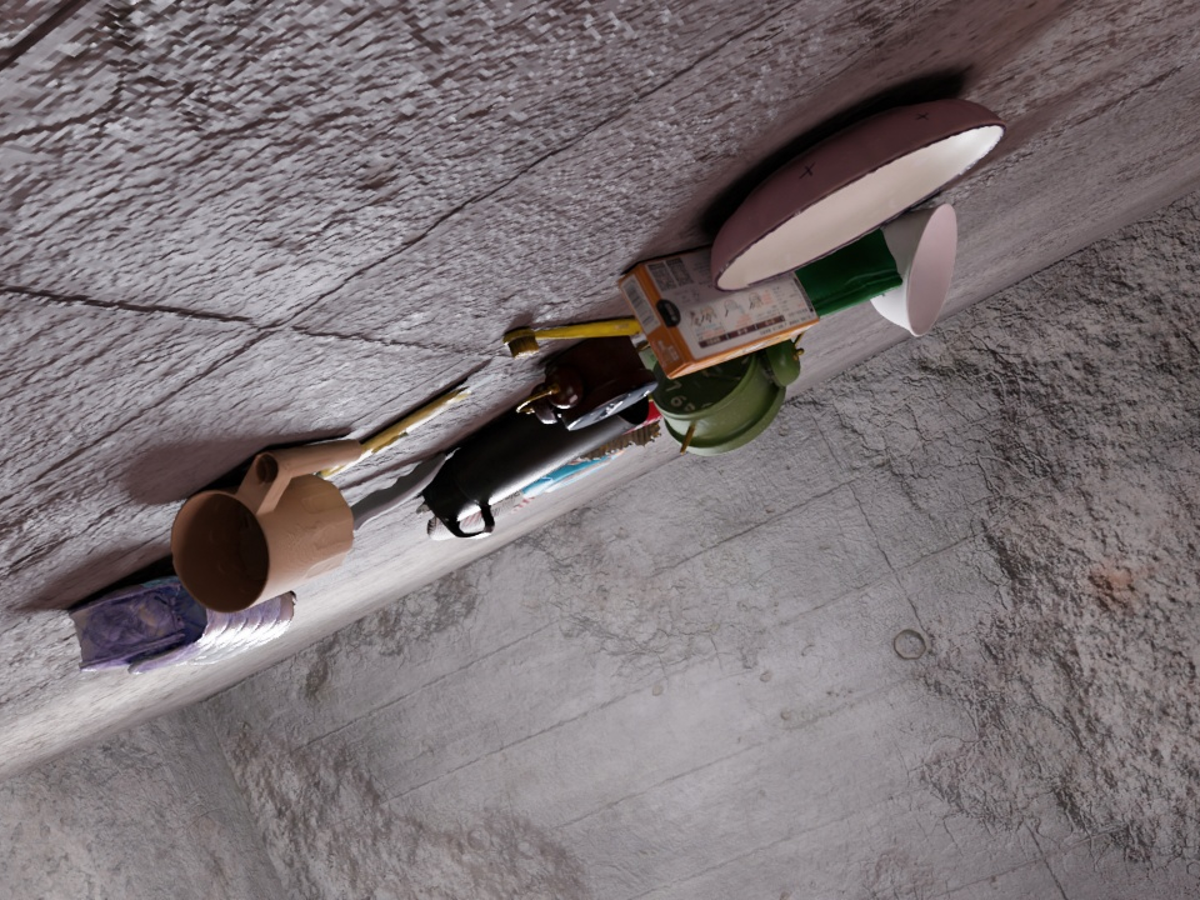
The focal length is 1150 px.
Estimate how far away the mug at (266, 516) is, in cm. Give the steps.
Edge pixels: (169, 546), (363, 449)
Physical size across the view: about 15.0 cm
Size in the image = sqrt((363 - 169)^2 + (546 - 449)^2) = 217 px
Depth = focal length * physical size / size in the image = 1150 * 15.0 / 217 = 79.5 cm
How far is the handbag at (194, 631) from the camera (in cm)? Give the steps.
Edge pixels: (77, 635), (294, 604)
Physical size across the view: about 19.5 cm
Size in the image = sqrt((294 - 77)^2 + (635 - 604)^2) = 219 px
Depth = focal length * physical size / size in the image = 1150 * 19.5 / 219 = 102.4 cm
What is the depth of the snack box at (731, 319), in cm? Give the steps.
Edge pixels: (639, 327), (794, 274)
Physical size across the view: about 11.1 cm
Size in the image = sqrt((794 - 639)^2 + (327 - 274)^2) = 164 px
Depth = focal length * physical size / size in the image = 1150 * 11.1 / 164 = 77.8 cm
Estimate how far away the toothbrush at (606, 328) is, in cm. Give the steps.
Edge pixels: (506, 345), (636, 319)
Physical size across the view: about 9.5 cm
Size in the image = sqrt((636 - 506)^2 + (345 - 319)^2) = 133 px
Depth = focal length * physical size / size in the image = 1150 * 9.5 / 133 = 82.1 cm
